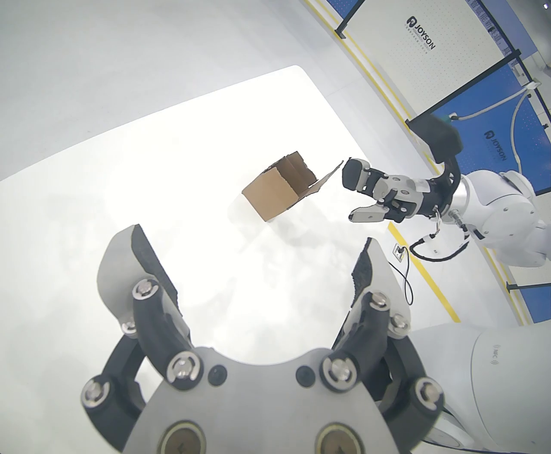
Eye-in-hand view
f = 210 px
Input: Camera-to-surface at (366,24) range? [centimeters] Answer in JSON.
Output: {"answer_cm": 217.5}
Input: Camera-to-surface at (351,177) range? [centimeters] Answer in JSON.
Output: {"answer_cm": 37.6}
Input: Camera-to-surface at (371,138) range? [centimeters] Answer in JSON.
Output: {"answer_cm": 207.1}
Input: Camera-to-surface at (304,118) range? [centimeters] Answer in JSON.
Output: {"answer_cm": 59.7}
